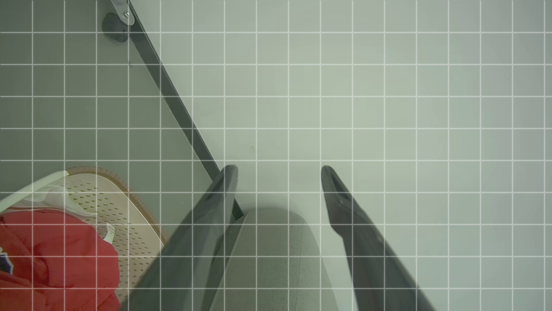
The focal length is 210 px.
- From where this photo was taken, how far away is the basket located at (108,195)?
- 35.8cm
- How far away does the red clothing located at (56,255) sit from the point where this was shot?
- 29.5cm
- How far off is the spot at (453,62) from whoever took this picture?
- 48.1cm
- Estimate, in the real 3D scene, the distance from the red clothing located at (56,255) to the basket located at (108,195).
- 11.1cm
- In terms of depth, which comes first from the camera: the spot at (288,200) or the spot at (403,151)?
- the spot at (403,151)
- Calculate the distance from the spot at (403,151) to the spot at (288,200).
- 42.2cm
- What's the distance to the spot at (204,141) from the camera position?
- 72.4cm
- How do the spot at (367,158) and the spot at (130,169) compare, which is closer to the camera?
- the spot at (130,169)
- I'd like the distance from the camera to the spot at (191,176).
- 72.8cm
